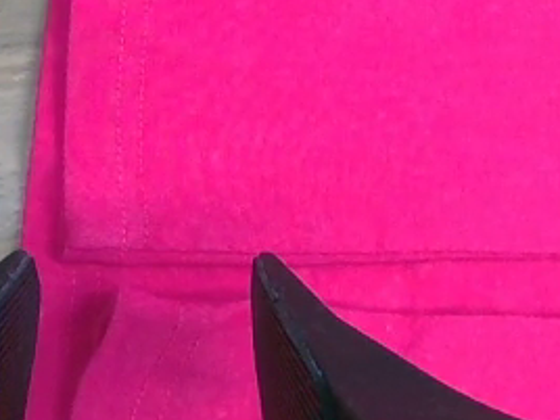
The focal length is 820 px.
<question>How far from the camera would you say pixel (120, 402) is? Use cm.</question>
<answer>approx. 20cm</answer>
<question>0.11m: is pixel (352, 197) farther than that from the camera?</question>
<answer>yes</answer>
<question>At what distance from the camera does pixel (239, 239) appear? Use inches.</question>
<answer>approx. 9in</answer>
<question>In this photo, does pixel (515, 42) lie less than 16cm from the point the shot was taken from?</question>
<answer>no</answer>
